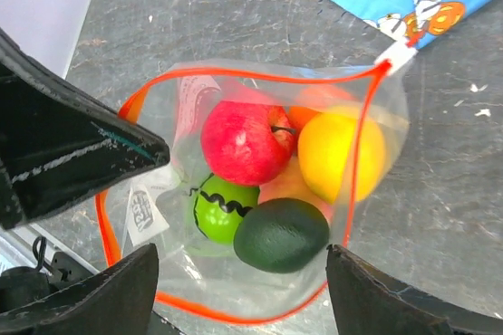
To be level with the yellow fruit at (324, 142), the gripper must still advance 12.0 centimeters.
In this image, the yellow fruit at (324, 142) sits on the gripper's right.
